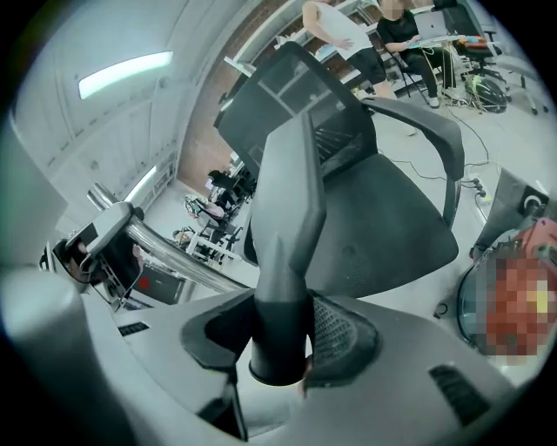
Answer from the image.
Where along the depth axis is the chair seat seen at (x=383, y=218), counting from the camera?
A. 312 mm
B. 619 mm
A.
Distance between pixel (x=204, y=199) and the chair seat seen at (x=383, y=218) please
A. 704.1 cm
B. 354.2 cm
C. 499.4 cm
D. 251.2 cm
D.
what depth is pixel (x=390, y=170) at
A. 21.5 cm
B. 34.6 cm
B.
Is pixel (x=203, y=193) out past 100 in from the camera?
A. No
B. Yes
B.
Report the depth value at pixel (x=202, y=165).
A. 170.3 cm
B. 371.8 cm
B.
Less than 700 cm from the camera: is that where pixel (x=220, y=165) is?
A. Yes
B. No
A.
